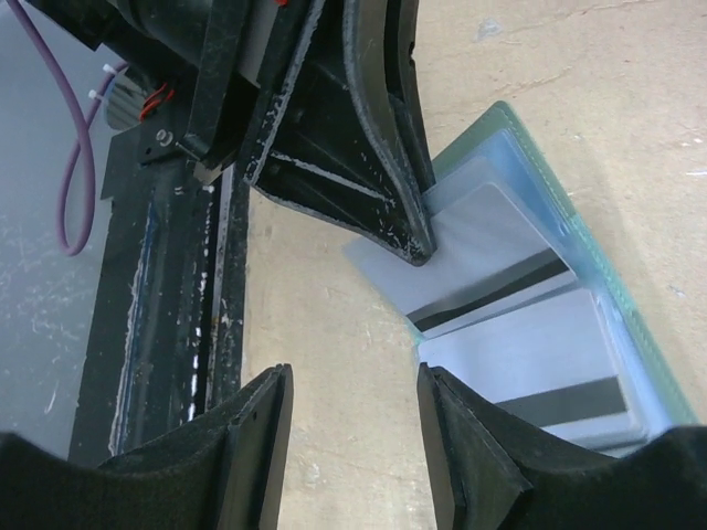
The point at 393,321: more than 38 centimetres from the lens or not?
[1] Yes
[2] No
2
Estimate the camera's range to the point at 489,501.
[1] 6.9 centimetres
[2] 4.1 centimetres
1
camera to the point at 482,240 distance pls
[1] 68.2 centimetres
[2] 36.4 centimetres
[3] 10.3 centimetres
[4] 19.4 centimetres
4
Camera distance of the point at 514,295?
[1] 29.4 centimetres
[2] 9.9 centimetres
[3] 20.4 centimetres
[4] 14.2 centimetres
3
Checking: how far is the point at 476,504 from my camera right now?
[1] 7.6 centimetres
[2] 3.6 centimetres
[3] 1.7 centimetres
1
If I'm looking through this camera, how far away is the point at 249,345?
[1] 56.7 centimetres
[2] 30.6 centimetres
2
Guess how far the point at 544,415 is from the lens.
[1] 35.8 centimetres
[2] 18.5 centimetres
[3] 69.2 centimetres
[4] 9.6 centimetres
2
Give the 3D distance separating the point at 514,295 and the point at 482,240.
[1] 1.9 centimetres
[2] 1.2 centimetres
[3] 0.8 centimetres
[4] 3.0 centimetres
4
